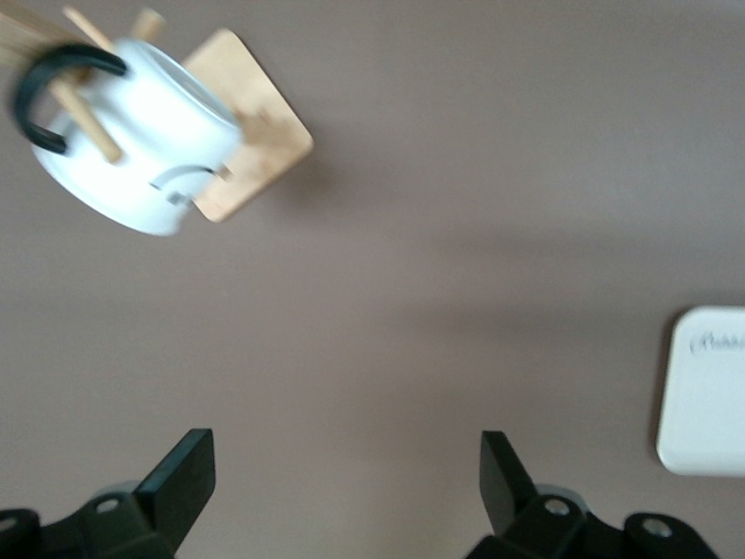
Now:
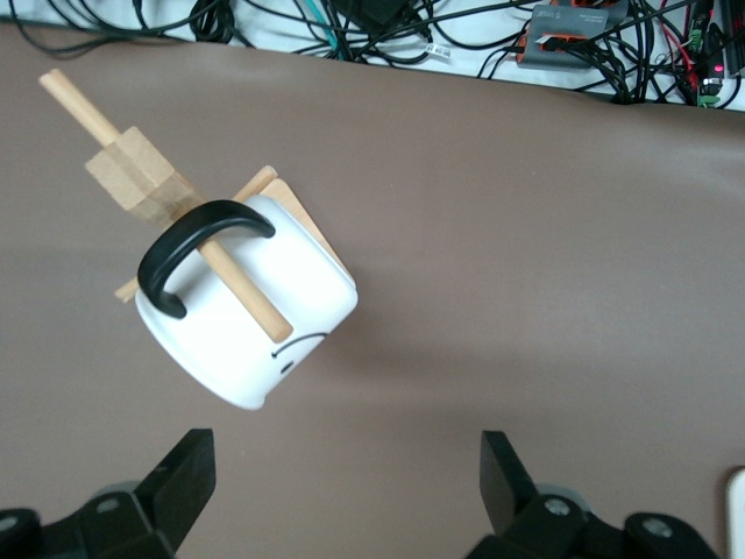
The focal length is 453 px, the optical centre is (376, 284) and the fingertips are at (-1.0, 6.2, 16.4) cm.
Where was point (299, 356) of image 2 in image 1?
[188, 189]
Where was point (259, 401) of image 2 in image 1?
[161, 228]
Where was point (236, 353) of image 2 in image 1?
[120, 184]
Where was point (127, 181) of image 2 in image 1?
out of view
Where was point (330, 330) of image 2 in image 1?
[212, 166]
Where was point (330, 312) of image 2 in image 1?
[203, 148]
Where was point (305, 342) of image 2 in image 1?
[191, 177]
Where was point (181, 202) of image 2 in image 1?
[29, 45]
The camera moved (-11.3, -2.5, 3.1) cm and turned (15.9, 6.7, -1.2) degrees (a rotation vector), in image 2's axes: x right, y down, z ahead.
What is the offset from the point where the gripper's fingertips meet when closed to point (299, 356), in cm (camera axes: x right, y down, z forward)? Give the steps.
In image 1: (188, 189)
Lens distortion: small
Without the rotation = (188, 189) rotated by (-15.9, -6.7, 1.2) degrees = (128, 310)
Disparity in x = 128 - 299 = -171 px
Pixels from centre = 128 - 376 = -248 px
Depth = (focal length · move right - pixels from centre · move ahead) / disparity = (453 · (-11.3) - (-248) · 3.1) / (-171) = (-5118.9 - (-768.8)) / (-171) = -4350.1 / (-171) = 25.4 cm
Right of the camera = (x - centre x) · depth / focal length = (299 - 376) · 25.4 / 453 = -4.3 cm
Down from the camera = (y - centre y) · depth / focal length = (356 - 284) · 25.4 / 453 = 4.0 cm
From the fingertips = (right, down, depth) - fingertips = (-4.3, 4.0, 25.4) - (-1.0, 6.2, 16.4) = (-3.3, -2.2, 9.0) cm
Would closing now pinch that exact spot? no
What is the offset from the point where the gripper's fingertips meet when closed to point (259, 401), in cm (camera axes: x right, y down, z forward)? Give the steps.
In image 1: (161, 228)
Lens distortion: small
Without the rotation = (161, 228) rotated by (-15.9, -6.7, 1.2) degrees = (91, 350)
Disparity in x = 91 - 259 = -168 px
Pixels from centre = 91 - 376 = -285 px
Depth = (focal length · move right - pixels from centre · move ahead) / disparity = (453 · (-11.3) - (-285) · 3.1) / (-168) = (-5118.9 - (-883.5)) / (-168) = -4235.4 / (-168) = 25.2 cm
Right of the camera = (x - centre x) · depth / focal length = (259 - 376) · 25.2 / 453 = -6.5 cm
Down from the camera = (y - centre y) · depth / focal length = (401 - 284) · 25.2 / 453 = 6.5 cm
From the fingertips = (right, down, depth) - fingertips = (-6.5, 6.5, 25.2) - (-1.0, 6.2, 16.4) = (-5.5, 0.3, 8.8) cm
Would closing now pinch that exact spot? no
